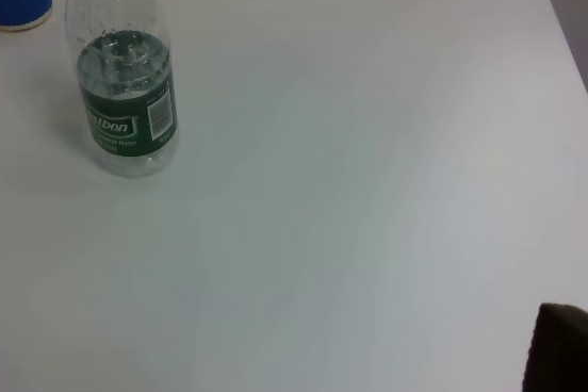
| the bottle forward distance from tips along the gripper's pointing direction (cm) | 27.2 |
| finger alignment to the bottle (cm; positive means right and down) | [-7.4, -2.6] |
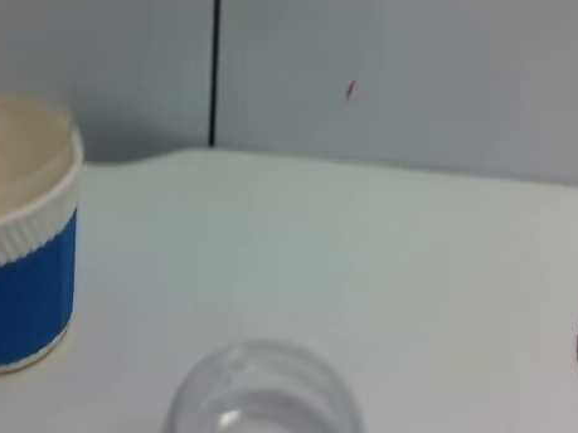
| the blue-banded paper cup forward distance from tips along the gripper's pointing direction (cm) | 13.9 |
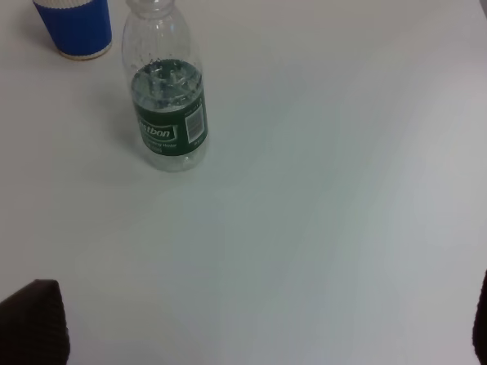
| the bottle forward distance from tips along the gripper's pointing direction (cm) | 27.2 |
